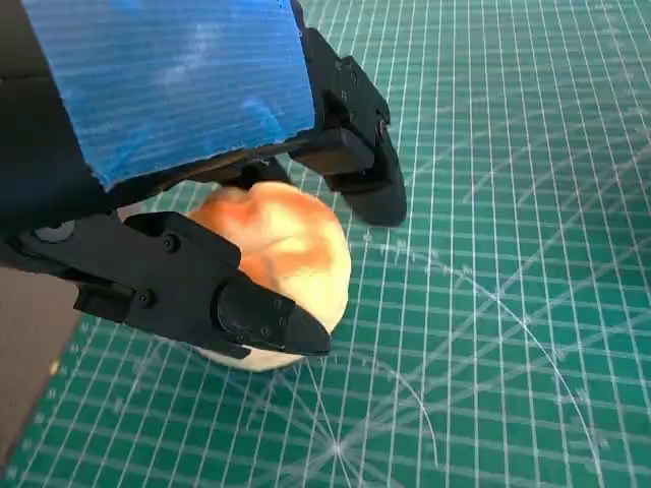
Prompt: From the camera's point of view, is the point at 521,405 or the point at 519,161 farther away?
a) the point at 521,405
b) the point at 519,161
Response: b

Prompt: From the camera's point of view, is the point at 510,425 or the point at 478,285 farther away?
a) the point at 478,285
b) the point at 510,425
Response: a

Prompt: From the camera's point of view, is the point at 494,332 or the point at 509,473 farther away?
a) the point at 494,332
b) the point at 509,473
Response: a

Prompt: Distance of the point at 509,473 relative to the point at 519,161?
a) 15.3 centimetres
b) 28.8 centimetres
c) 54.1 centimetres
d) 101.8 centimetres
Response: a

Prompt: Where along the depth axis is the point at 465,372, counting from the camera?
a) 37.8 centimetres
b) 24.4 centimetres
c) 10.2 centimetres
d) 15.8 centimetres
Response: d

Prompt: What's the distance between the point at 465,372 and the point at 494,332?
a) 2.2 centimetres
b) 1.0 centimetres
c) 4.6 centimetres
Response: a

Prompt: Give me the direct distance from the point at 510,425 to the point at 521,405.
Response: 0.9 centimetres

